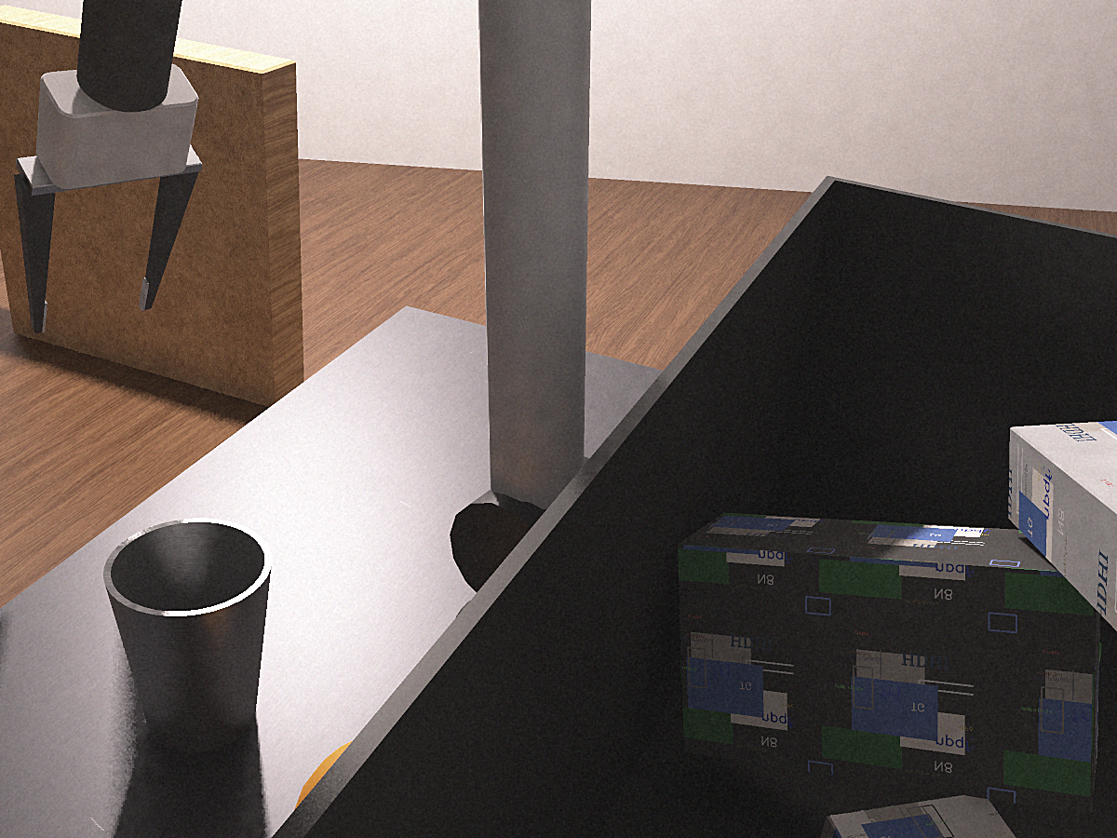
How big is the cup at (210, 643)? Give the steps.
Real size ≈ 10.2 cm
Opposite edges: (173, 520), (238, 736)
Size in the image = √((238 − 173)² + (736 − 520)²) = 226 px
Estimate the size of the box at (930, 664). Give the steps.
Real size ≈ 15.8 cm
Opposite edges: (680, 650), (1098, 674)
Size in the image = √((1098 − 680)² + (674 − 650)²) = 419 px
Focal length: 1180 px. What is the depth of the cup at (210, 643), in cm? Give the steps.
Depth = focal length × real size ÷ size in the image = 1180 × 10.2 ÷ 226 = 53.3 cm
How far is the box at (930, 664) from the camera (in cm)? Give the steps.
Depth = focal length × real size ÷ size in the image = 1180 × 15.8 ÷ 419 = 44.5 cm
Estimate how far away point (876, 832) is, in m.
0.427
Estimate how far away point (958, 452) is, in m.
0.658
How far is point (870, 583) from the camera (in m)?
0.451
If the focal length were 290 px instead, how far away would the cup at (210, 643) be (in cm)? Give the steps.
Depth = focal length × real size ÷ size in the image = 290 × 10.2 ÷ 226 = 13.1 cm
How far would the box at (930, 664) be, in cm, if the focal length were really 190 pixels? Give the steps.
Depth = focal length × real size ÷ size in the image = 190 × 15.8 ÷ 419 = 7.2 cm
